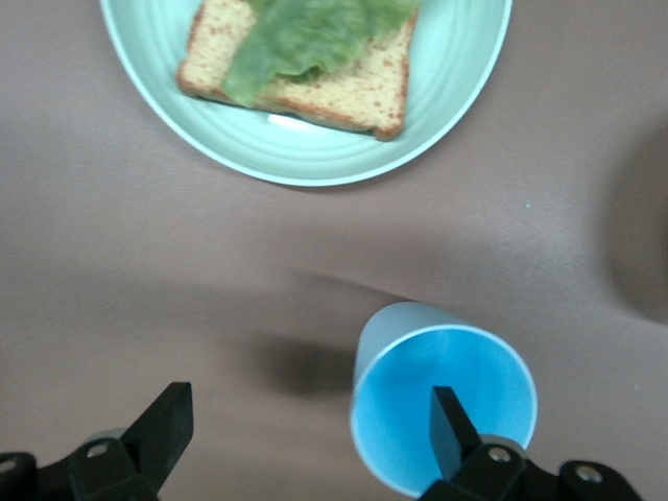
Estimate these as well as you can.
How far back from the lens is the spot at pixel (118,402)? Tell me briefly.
About 9.5 inches from the camera.
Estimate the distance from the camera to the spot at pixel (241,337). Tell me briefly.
Roughly 9.5 inches.
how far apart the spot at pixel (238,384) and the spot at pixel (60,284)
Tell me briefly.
Best guess: 4.6 inches.
